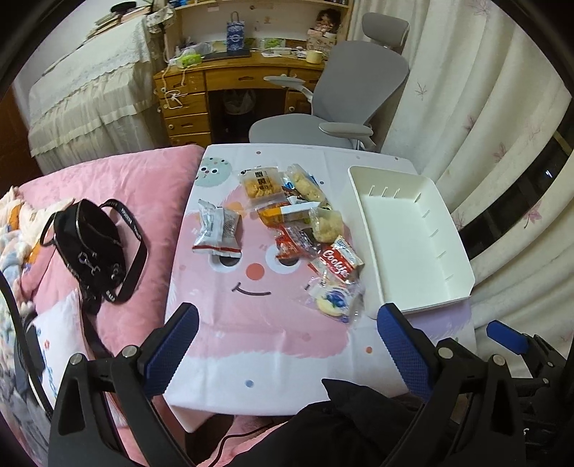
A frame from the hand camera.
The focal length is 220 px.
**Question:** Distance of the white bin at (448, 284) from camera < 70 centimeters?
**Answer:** Yes

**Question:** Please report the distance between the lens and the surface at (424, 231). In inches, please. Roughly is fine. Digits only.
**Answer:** 19

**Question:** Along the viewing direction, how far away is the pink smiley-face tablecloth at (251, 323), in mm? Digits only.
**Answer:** 359

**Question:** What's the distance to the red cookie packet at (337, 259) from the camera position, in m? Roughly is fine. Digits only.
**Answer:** 0.39

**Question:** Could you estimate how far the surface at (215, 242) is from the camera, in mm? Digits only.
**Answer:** 380

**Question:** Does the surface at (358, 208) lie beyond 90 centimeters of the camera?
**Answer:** No

